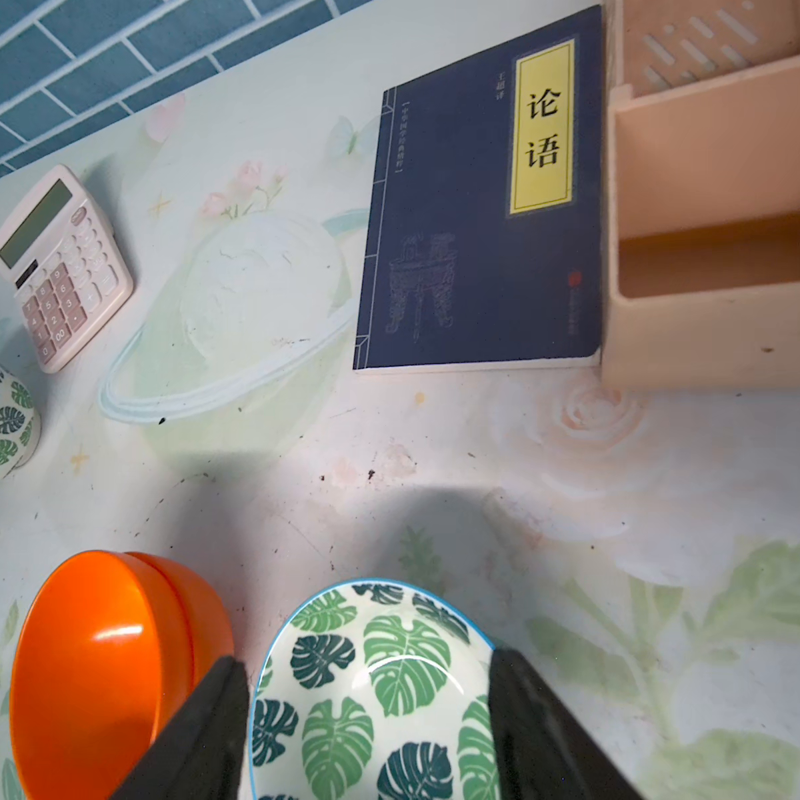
left or right from the gripper to the dark blue book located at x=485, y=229	Right
left-right and up-down from the gripper axis to the leaf-print bowl located at x=369, y=709	Right 0.6cm; down 13.0cm
the dark blue book depth (from camera)	25.2cm
Wrist-cam up/down from the tool axis toward the dark blue book	Up
